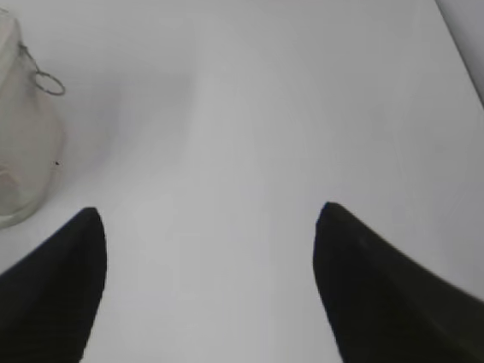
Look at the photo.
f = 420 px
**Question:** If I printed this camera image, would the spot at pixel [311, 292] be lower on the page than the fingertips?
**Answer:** yes

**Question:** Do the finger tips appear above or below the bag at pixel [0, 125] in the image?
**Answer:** below

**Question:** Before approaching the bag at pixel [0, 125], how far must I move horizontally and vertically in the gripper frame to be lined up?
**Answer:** left by 14.7 centimeters; down by 3.4 centimeters

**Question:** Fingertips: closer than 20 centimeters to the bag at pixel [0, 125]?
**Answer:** no

